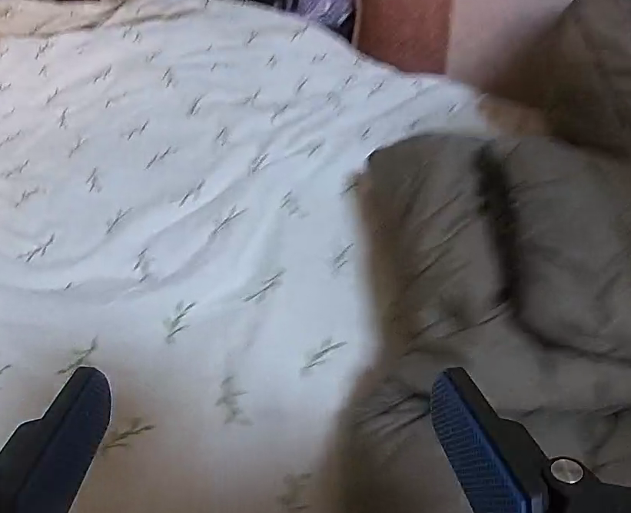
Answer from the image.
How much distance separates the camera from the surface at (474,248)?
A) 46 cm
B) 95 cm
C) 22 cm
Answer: C)
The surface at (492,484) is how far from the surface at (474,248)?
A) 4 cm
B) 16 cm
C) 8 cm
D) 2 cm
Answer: B)
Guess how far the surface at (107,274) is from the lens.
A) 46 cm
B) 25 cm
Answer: B)
